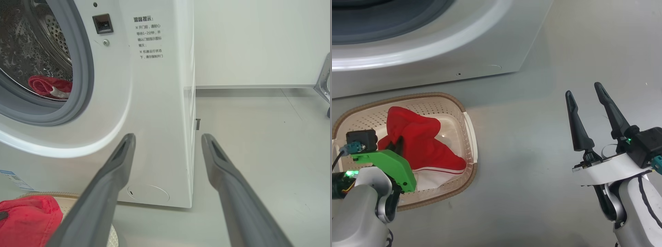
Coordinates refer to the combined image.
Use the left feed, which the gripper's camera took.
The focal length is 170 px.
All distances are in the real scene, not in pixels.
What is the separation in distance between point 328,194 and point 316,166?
93 mm

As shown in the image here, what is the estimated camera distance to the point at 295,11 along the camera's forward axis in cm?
58.1

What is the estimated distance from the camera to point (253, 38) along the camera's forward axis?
664 millimetres

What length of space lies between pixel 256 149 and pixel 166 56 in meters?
0.520

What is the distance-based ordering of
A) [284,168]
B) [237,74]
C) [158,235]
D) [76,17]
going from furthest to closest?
1. [237,74]
2. [284,168]
3. [158,235]
4. [76,17]

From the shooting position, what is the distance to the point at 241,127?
67.1 cm

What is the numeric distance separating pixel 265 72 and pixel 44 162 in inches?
33.98

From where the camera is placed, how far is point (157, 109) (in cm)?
23.8

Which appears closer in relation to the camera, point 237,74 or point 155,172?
point 155,172

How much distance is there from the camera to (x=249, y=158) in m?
0.549

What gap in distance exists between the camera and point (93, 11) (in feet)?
0.608

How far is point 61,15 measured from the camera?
18.8 cm

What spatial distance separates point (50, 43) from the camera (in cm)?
55.3

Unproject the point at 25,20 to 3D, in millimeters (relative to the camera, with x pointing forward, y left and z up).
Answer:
(476, 417, 312)

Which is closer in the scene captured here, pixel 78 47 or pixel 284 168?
pixel 78 47

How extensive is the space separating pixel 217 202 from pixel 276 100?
599 mm

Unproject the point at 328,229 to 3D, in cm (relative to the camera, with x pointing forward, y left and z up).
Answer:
(36.8, -37.2, -24.1)
